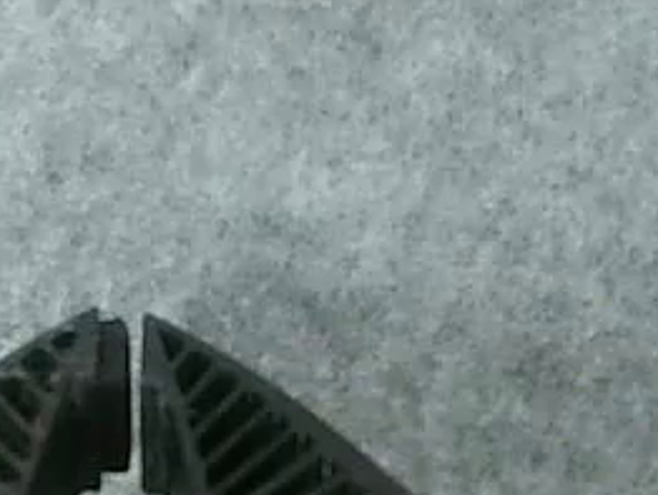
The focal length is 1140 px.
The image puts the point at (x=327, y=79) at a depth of 140 mm.
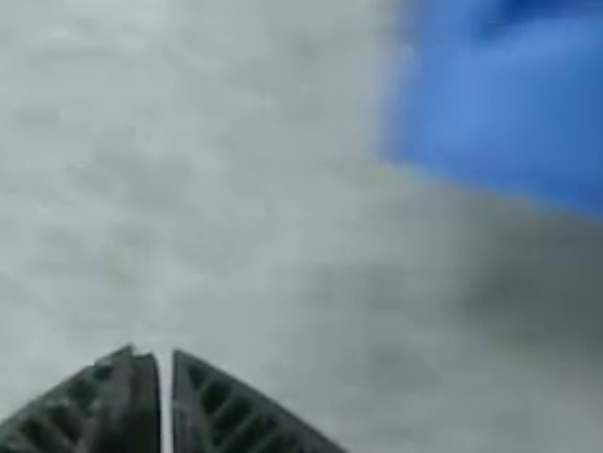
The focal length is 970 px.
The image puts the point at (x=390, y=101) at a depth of 195 mm.
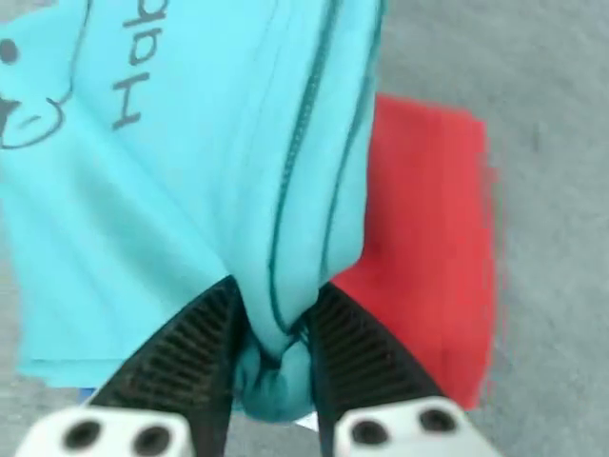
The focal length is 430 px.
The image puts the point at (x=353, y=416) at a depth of 75 mm.
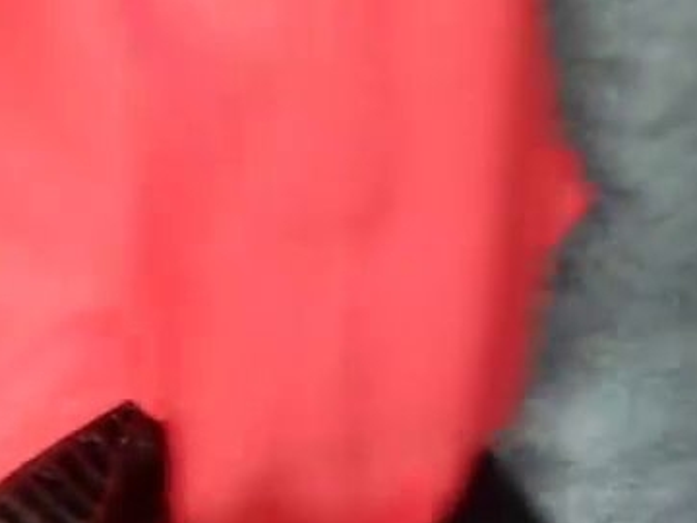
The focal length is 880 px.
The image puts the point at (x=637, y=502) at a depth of 128 mm.
